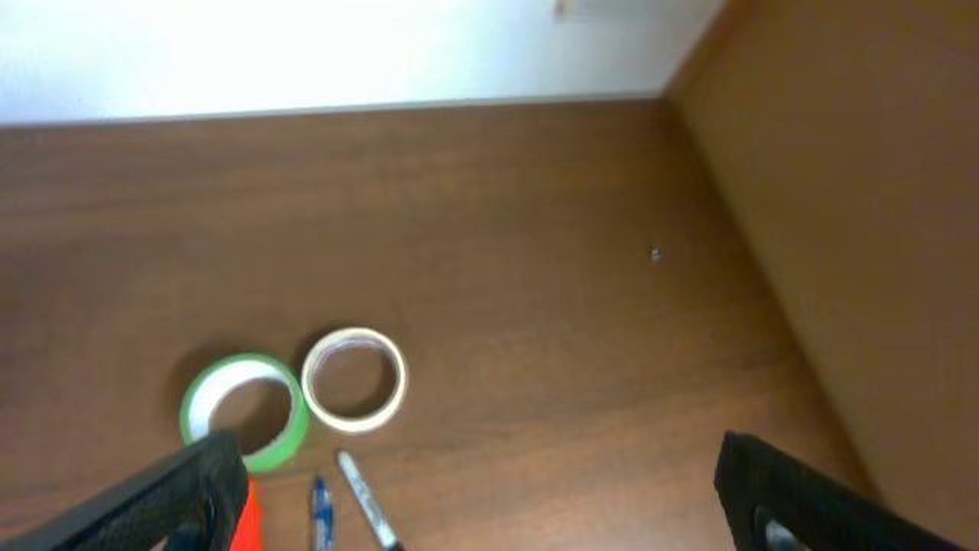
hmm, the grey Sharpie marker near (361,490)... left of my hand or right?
Left
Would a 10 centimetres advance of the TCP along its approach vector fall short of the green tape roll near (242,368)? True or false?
True
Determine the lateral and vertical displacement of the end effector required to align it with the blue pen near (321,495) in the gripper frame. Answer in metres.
0.138 metres to the left, 0.269 metres down
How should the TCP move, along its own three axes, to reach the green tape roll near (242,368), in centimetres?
20.5 centimetres to the left, 17.2 centimetres down, 27.0 centimetres forward
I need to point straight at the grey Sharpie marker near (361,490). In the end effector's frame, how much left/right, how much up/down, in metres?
0.106 metres to the left, 0.269 metres down
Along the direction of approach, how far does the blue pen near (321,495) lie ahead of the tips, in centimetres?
Approximately 22.6 centimetres
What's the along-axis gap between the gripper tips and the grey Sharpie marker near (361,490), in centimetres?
Approximately 23.1 centimetres
